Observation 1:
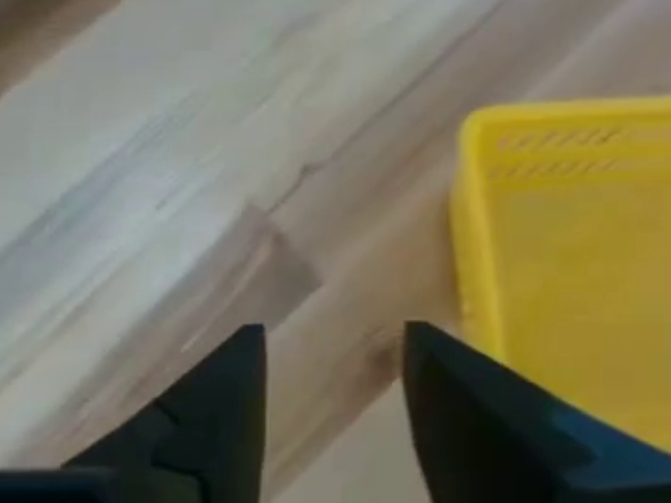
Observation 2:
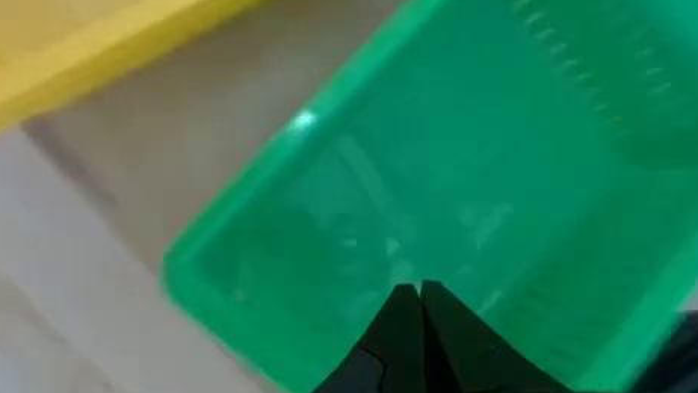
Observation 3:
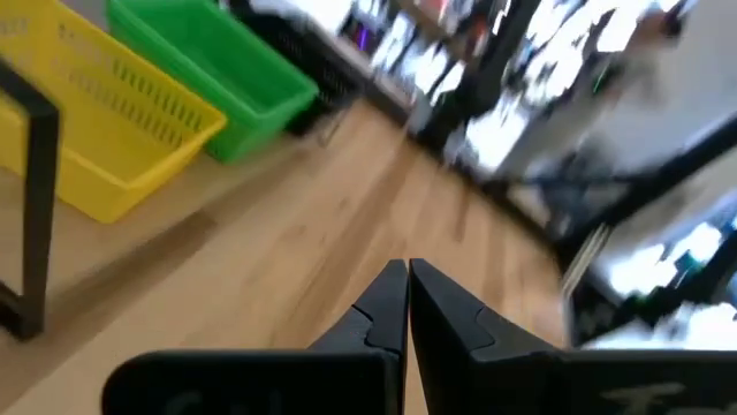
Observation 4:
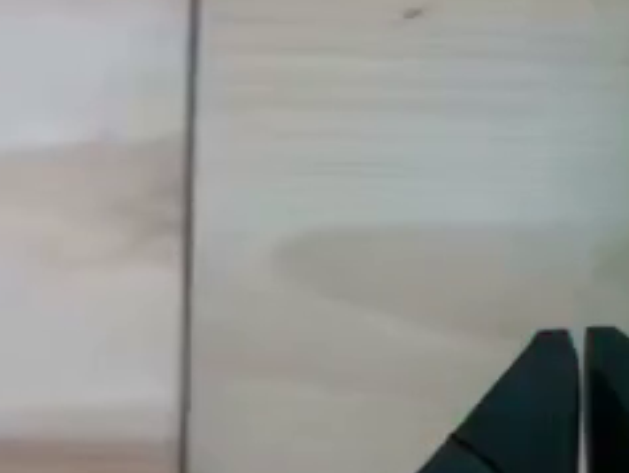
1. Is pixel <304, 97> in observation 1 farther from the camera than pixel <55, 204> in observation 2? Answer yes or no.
yes
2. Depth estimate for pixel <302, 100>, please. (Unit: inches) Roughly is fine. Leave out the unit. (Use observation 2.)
9
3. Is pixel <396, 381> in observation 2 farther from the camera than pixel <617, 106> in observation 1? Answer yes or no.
no
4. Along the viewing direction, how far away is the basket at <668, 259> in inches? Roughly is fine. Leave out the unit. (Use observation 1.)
10
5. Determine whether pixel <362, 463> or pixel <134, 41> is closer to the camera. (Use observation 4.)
pixel <362, 463>
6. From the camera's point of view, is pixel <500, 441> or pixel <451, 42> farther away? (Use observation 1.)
pixel <451, 42>
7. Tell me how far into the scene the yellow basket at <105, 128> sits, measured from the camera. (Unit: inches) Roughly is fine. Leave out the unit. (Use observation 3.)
11
